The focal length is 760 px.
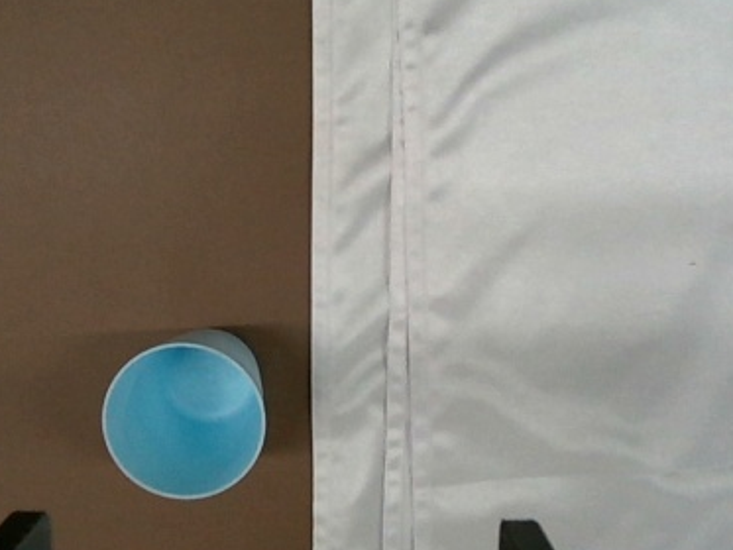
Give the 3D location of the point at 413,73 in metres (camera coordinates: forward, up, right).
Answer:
(0.416, 0.110, 0.025)

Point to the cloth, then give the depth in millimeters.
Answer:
(633, 179), 432 millimeters

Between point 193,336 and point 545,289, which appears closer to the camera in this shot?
point 193,336

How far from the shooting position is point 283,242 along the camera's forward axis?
1.401 ft

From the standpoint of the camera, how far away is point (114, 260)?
1.387ft

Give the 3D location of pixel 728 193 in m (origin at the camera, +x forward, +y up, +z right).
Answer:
(0.436, 0.046, 0.202)

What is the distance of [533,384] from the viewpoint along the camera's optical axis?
1.457 ft

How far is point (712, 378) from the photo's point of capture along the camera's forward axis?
1.475 ft

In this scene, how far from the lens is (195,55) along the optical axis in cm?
41.0

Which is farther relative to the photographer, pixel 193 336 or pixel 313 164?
pixel 313 164

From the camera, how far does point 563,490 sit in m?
0.454

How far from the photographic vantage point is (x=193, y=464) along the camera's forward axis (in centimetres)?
39.2

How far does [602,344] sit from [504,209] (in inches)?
3.82

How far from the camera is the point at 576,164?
0.429 m

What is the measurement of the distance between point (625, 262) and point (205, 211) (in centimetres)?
23.9

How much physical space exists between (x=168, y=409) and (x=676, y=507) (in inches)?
11.93

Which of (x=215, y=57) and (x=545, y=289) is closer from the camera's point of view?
(x=215, y=57)

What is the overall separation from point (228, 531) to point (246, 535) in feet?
0.035
